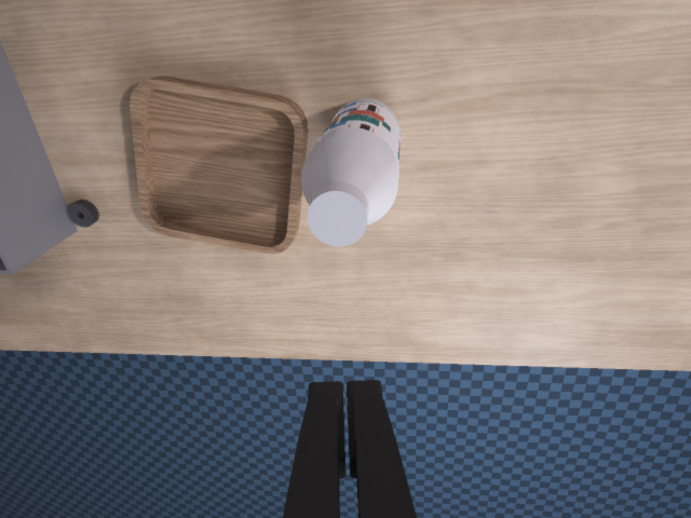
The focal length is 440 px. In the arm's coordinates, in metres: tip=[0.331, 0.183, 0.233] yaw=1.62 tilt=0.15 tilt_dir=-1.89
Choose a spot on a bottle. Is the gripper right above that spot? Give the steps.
Bottle: at (352, 172)
Spot straight below the gripper: (376, 197)
Gap right in the image ≈ -0.012 m
Gap up in the image ≈ 0.015 m
Image right, in the arm's axes = (cos(yaw), sin(yaw)) = (cos(1.62), sin(1.62)) = (-0.049, 0.999)
Image up, in the arm's axes = (-sin(yaw), cos(yaw)) = (-0.999, -0.049)
Move = gap right × image right + gap up × image up = -0.012 × (-0.049, 0.999) + 0.015 × (-0.999, -0.049) = (-0.014, -0.013) m
New position = tip + move = (0.331, 0.183) + (-0.014, -0.013) = (0.317, 0.170) m
Length of the move = √((-0.014)² + (-0.013)²) = 0.019 m
Lined up (within 0.02 m)? 0.019 < 0.02, so yes
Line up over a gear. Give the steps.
Gear: at (83, 213)
Spot straight below the gripper: (376, 197)
Gap right in the image ≈ -0.290 m
Gap up in the image ≈ -0.075 m
Image right, in the arm's axes = (cos(yaw), sin(yaw)) = (cos(1.62), sin(1.62)) = (-0.049, 0.999)
Image up, in the arm's axes = (-sin(yaw), cos(yaw)) = (-0.999, -0.049)
Move = gap right × image right + gap up × image up = -0.290 × (-0.049, 0.999) + (-0.075) × (-0.999, -0.049) = (0.089, -0.286) m
New position = tip + move = (0.331, 0.183) + (0.089, -0.286) = (0.420, -0.103) m
Length of the move = √(0.089² + (-0.286)²) = 0.300 m
Already lined up (within 0.02 m)? 0.300 ≥ 0.02, so no
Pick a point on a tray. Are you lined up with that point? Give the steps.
Tray: at (218, 163)
Spot straight below the gripper: (376, 197)
Gap right in the image ≈ -0.148 m
Gap up in the image ≈ -0.027 m, ignoring height (the point only appears above the landing spot because of the viewpoint)
Image right, in the arm's axes = (cos(yaw), sin(yaw)) = (cos(1.62), sin(1.62)) = (-0.049, 0.999)
Image up, in the arm's axes = (-sin(yaw), cos(yaw)) = (-0.999, -0.049)
Move = gap right × image right + gap up × image up = -0.148 × (-0.049, 0.999) + (-0.027) × (-0.999, -0.049) = (0.034, -0.147) m
New position = tip + move = (0.331, 0.183) + (0.034, -0.147) = (0.365, 0.036) m
Length of the move = √(0.034² + (-0.147)²) = 0.151 m
Lined up (within 0.02 m)? 0.151 ≥ 0.02, so no
